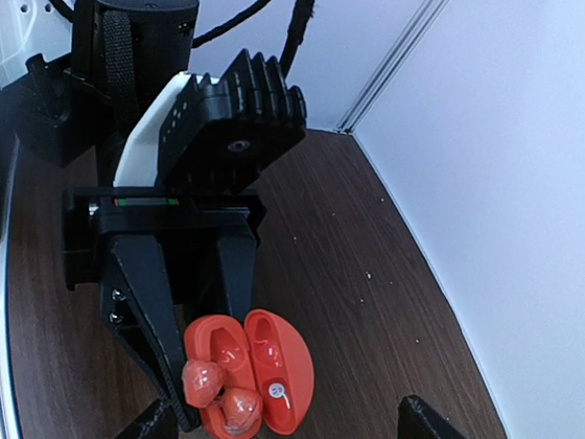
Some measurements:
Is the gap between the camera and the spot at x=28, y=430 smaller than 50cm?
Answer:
Yes
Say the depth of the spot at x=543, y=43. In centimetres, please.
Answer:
47.1cm
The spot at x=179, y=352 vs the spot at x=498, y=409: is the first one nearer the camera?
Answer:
Yes
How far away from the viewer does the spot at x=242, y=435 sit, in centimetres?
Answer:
11.0cm
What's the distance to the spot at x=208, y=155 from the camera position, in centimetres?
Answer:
10.7cm
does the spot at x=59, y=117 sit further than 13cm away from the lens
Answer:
Yes
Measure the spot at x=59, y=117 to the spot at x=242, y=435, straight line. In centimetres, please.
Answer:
20.9cm
